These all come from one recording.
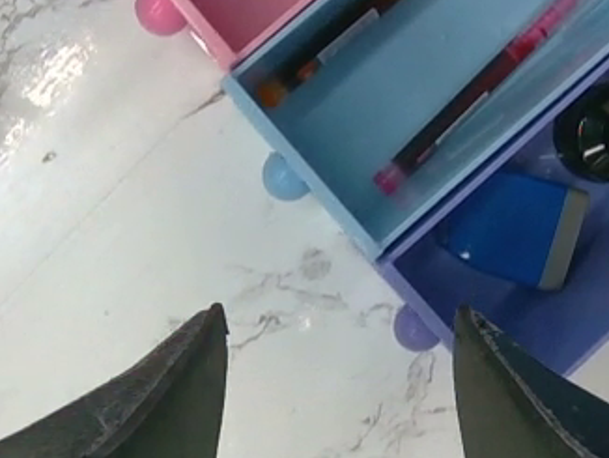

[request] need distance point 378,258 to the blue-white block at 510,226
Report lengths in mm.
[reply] 77 mm.
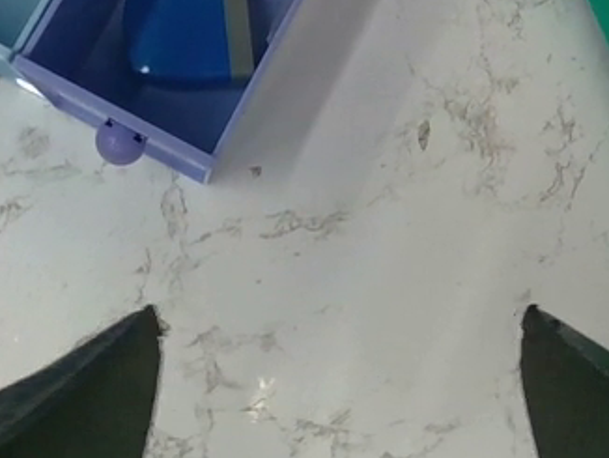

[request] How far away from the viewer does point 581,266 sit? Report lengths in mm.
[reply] 349 mm.
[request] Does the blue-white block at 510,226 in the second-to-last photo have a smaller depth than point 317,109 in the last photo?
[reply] Yes.
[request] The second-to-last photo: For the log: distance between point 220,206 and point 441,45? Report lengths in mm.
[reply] 113 mm.
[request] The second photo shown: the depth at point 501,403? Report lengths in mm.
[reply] 342 mm.
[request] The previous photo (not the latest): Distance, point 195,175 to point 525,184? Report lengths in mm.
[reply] 133 mm.
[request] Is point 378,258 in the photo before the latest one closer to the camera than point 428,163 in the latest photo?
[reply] Yes.
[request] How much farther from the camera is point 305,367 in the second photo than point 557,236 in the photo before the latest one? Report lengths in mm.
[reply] 47 mm.
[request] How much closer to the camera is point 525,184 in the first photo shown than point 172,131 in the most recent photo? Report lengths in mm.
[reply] 44 mm.
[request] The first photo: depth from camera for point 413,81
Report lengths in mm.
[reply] 299 mm.
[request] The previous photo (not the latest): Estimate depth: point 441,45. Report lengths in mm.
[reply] 299 mm.
